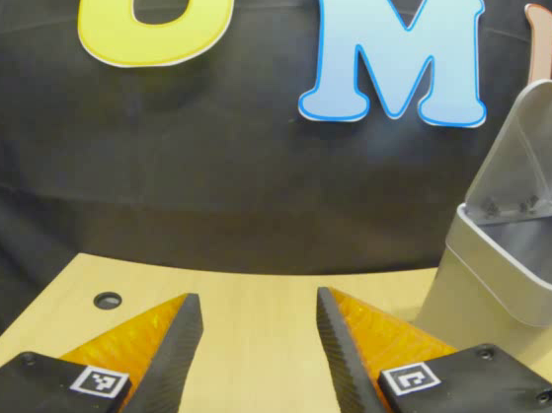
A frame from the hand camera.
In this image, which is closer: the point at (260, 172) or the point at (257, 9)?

the point at (257, 9)

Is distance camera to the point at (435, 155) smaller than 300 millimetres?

no

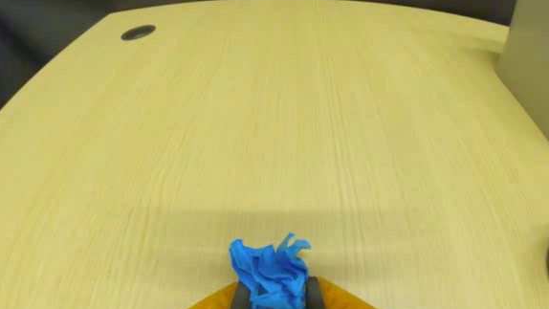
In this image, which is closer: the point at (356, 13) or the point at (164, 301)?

the point at (164, 301)

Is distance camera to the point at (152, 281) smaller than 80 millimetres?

no

